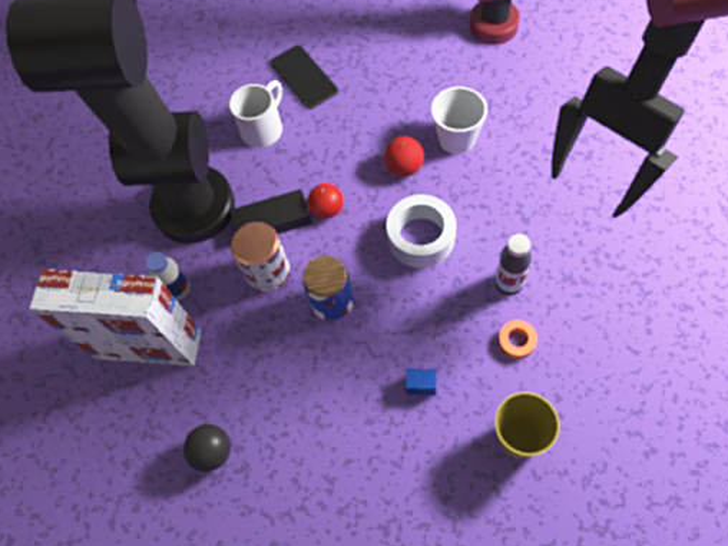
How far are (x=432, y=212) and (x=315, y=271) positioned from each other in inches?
9.39

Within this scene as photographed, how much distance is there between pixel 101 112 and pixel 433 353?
584 mm

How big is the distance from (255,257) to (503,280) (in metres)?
0.379

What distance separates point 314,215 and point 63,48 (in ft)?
1.748

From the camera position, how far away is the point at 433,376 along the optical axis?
1067mm

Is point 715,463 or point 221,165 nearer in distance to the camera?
point 715,463

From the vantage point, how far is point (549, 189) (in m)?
1.222

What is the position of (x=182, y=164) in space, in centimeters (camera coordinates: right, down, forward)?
(-26.2, -15.8, 104.7)

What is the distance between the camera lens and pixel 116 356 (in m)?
1.129

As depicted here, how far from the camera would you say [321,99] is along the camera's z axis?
4.355 feet

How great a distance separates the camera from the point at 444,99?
1231 millimetres

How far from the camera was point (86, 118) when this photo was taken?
136.0 cm

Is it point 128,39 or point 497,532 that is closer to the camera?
point 128,39

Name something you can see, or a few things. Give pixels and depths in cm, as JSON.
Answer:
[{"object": "jar", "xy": [328, 287], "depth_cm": 106.1}, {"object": "cup", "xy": [459, 116], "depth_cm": 127.2}, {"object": "box", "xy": [118, 317], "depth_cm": 95.8}]

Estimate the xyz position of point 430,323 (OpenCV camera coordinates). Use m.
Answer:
(0.105, 0.079, 1.139)

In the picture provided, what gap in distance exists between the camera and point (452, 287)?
1162 mm

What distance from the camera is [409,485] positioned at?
40.95 inches

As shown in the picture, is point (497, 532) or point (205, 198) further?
point (205, 198)
